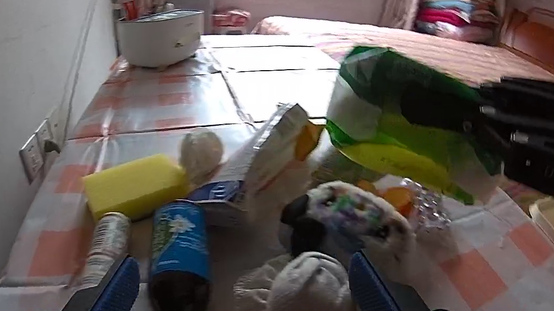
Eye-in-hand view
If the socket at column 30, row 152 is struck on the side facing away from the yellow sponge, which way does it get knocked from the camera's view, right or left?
right
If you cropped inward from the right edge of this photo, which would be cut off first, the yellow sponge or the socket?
the yellow sponge
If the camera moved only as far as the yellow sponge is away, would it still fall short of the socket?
yes
